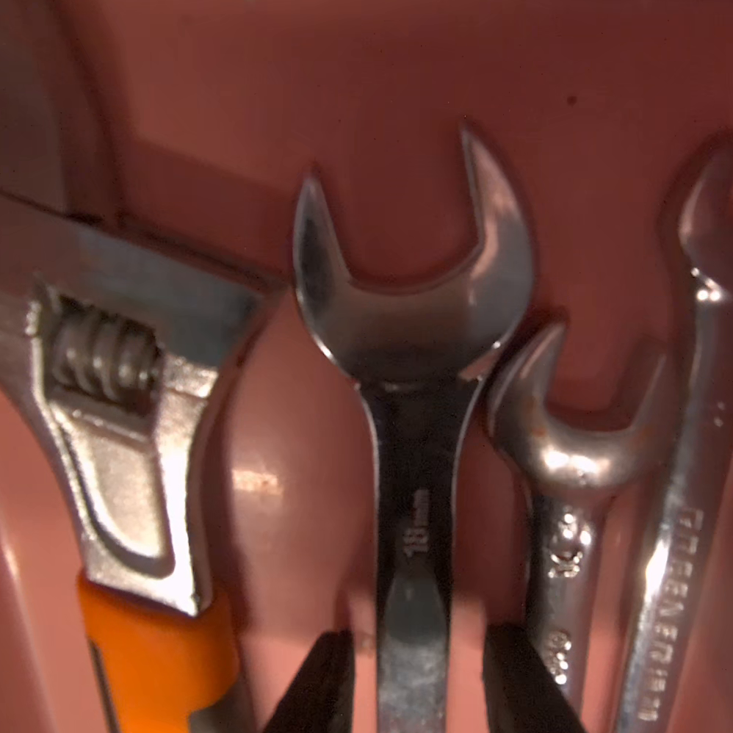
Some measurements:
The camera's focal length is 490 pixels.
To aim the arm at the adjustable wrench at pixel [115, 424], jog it 43 mm left and 55 mm up.
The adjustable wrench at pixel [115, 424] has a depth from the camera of 66 mm.
